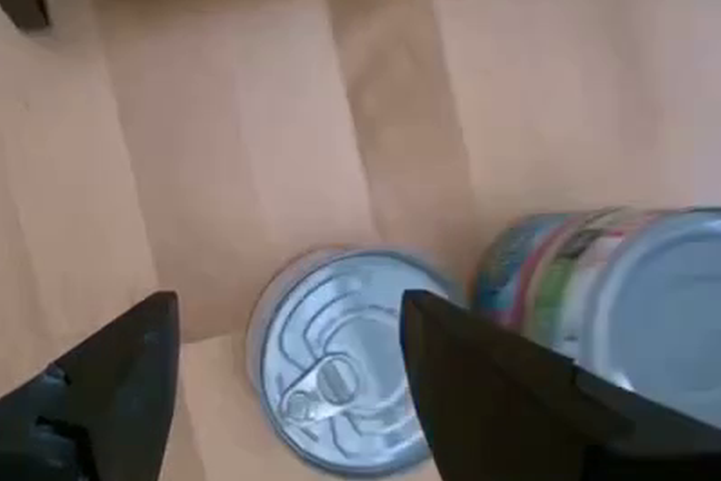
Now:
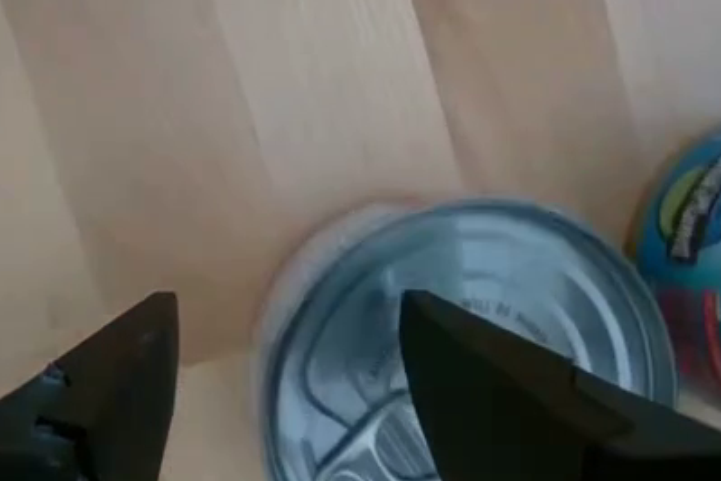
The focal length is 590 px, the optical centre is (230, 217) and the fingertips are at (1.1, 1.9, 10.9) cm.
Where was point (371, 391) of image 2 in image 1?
[316, 352]
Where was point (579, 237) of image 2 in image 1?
[434, 276]
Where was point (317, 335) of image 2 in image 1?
[288, 319]
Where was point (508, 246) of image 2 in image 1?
[397, 277]
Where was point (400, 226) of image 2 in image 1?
[339, 262]
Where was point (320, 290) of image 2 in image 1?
[291, 295]
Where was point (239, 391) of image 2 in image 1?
[240, 352]
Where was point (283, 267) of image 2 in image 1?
[271, 282]
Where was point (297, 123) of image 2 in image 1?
[283, 199]
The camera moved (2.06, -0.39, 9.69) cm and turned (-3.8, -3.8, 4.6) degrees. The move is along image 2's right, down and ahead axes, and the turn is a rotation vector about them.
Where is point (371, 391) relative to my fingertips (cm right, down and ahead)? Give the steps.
Match in image 1: (316, 352)
Lens distortion: small
Corrected for the turn = (316, 352) rotated by (3.8, 3.8, -4.6) degrees = (364, 304)
Parallax in y = 304 - 391 = -87 px
Pixels from centre = 304 - 217 = 87 px
Depth = (focal length * move down - pixels from centre * move ahead) / parallax = (590 * (-0.39) - 87 * 9.69) / (-87) = (-230.1 - 843.03) / (-87) = -1073.13 / (-87) = 12.3 cm
Right of the camera = (x - centre x) * depth / focal length = (371 - 230) * 12.3 / 590 = 2.9 cm
Down from the camera = (y - centre y) * depth / focal length = (391 - 217) * 12.3 / 590 = 3.6 cm
Offset = (right, down, depth) - fingertips = (2.9, 3.6, 12.3) - (1.1, 1.9, 10.9) = (1.8, 1.7, 1.4) cm
Between the fingers? no
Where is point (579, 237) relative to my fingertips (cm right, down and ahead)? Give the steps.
Match in image 1: (434, 276)
Lens distortion: small
Corrected for the turn = (434, 276) rotated by (3.8, 3.8, -4.6) degrees = (481, 219)
Parallax in x = 481 - 579 = -98 px
Pixels from centre = 481 - 230 = 251 px
Depth = (focal length * move right - pixels from centre * move ahead) / parallax = (590 * 2.06 - 251 * 9.69) / (-98) = (1215.4 - 2432.19) / (-98) = -1216.79 / (-98) = 12.4 cm
Right of the camera = (x - centre x) * depth / focal length = (579 - 230) * 12.4 / 590 = 7.3 cm
Down from the camera = (y - centre y) * depth / focal length = (237 - 217) * 12.4 / 590 = 0.4 cm
Offset = (right, down, depth) - fingertips = (7.3, 0.4, 12.4) - (1.1, 1.9, 10.9) = (6.2, -1.5, 1.5) cm
Between the fingers? no
